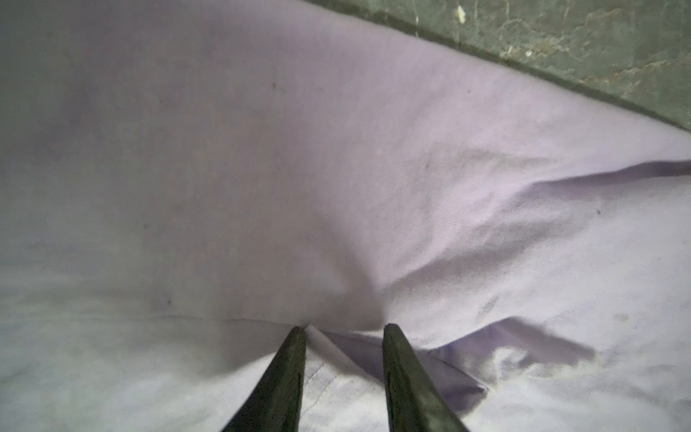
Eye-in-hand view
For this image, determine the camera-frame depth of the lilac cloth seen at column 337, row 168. about 9.4 cm
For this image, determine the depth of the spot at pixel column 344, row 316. about 10.7 cm
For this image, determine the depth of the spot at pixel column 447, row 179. about 9.8 cm
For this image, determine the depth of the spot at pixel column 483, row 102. about 9.8 cm
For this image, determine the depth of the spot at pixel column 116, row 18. about 7.2 cm
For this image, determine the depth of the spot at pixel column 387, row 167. about 9.6 cm
